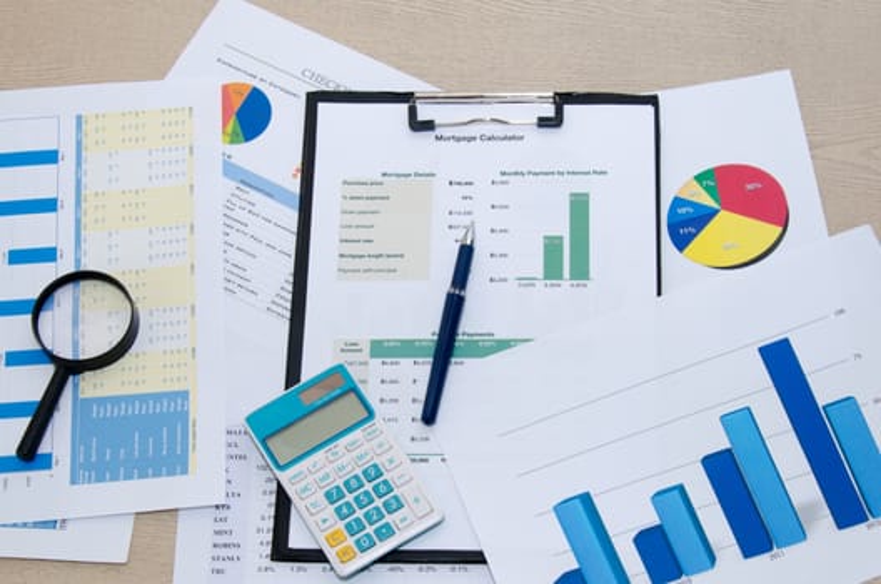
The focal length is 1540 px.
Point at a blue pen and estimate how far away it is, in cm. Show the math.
Position in the image: (449, 327)
Edge pixels: (427, 424), (473, 222)
Apparent size = sqrt((473 - 427)^2 + (424 - 222)^2) = 207 px
Real size: about 13.1 cm
Depth = focal length * real size / apparent size = 1540 * 13.1 / 207 = 97.5 cm
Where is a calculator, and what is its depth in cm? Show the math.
Position in the image: (342, 469)
Edge pixels: (289, 389), (394, 548)
Apparent size = sqrt((394 - 289)^2 + (548 - 389)^2) = 191 px
Real size: about 11.9 cm
Depth = focal length * real size / apparent size = 1540 * 11.9 / 191 = 95.9 cm
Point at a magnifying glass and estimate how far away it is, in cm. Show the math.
Position in the image: (77, 339)
Edge pixels: (20, 458), (107, 274)
Apparent size = sqrt((107 - 20)^2 + (458 - 274)^2) = 204 px
Real size: about 13.1 cm
Depth = focal length * real size / apparent size = 1540 * 13.1 / 204 = 98.9 cm
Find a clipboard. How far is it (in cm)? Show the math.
Position in the image: (434, 222)
Edge pixels: (271, 553), (654, 95)
Apparent size = sqrt((654 - 271)^2 + (553 - 95)^2) = 597 px
Real size: about 39.0 cm
Depth = focal length * real size / apparent size = 1540 * 39.0 / 597 = 100.6 cm
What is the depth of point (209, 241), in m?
1.017
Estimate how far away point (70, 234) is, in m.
1.018
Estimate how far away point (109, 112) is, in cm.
104.0
